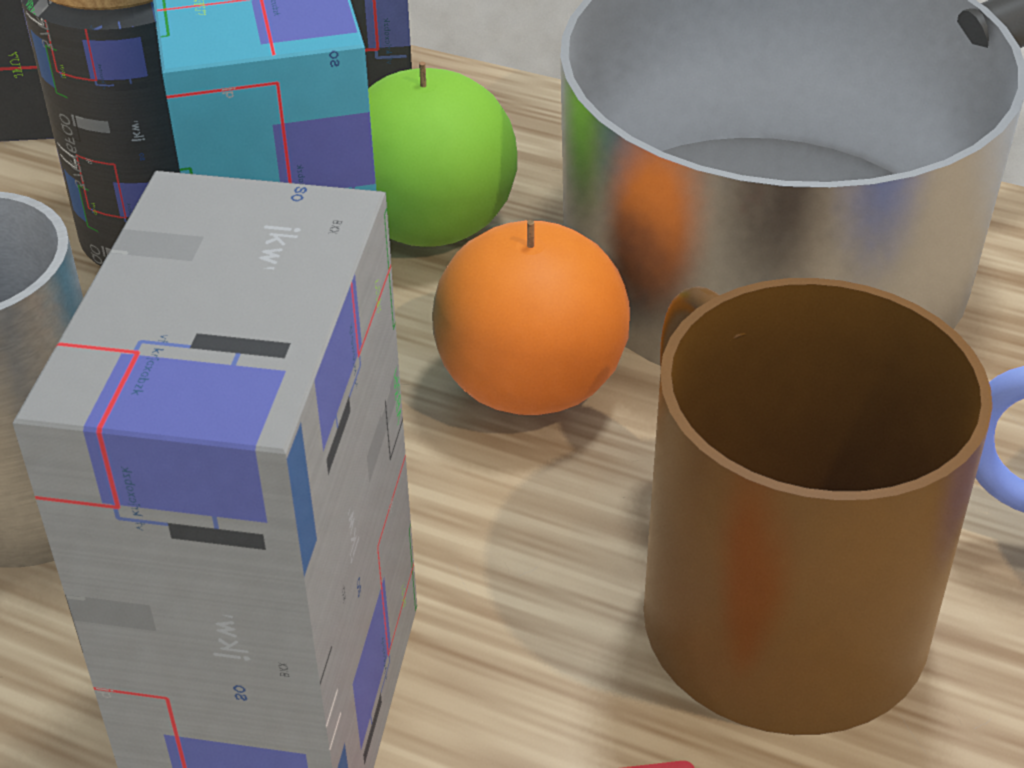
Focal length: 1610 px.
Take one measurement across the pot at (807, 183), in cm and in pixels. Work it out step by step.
Real span ~ 15.9 cm
Edge pixels: (563, 183), (1000, 183)
Span in the image = 1000 - 563 = 437 px
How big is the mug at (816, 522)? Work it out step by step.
Real span ~ 13.7 cm
Edge pixels: (803, 734), (832, 280)
Span in the image = sqrt((832 - 803)**2 + (734 - 280)**2) = 455 px
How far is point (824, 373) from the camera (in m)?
0.504
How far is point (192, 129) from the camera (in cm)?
47.2
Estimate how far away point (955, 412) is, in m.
0.470
